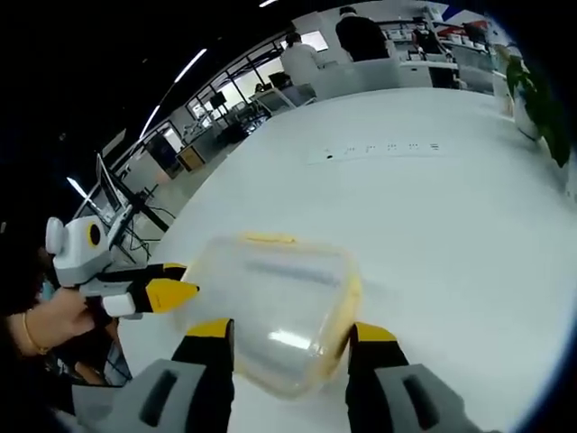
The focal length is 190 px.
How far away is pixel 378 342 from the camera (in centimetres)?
8.1

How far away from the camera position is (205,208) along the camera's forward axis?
1.560ft

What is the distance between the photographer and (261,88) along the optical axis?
3.785 meters

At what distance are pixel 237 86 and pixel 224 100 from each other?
1.246m

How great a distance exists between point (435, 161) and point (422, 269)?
0.194 metres

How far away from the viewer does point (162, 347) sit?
227 millimetres

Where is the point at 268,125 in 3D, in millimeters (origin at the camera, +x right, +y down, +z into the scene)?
(-107, -518, 816)

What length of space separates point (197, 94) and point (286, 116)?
579.1 cm

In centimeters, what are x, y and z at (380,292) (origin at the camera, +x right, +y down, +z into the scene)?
(8.5, 5.8, 16.0)

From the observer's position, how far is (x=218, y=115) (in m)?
4.118

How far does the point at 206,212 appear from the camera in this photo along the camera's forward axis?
45.7cm

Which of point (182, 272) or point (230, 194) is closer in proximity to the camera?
point (182, 272)

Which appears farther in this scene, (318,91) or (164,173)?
(164,173)

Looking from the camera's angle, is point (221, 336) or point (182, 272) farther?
point (182, 272)

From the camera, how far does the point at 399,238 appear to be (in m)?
0.184

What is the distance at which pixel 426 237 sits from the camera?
0.167m

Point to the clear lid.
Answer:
(276, 302)

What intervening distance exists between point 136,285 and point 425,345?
0.259m
